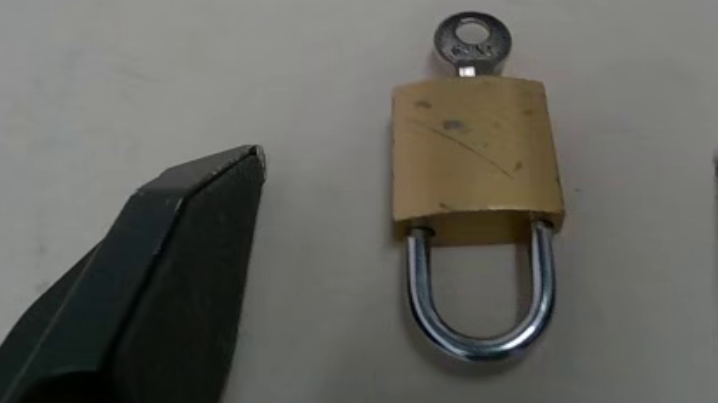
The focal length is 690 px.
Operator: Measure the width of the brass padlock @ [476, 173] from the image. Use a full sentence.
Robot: The estimated width of the brass padlock @ [476, 173] is 0.9 inches.
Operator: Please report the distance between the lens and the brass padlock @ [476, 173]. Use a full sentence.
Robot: Seen from the camera, the brass padlock @ [476, 173] lies at a depth of 3.6 inches.
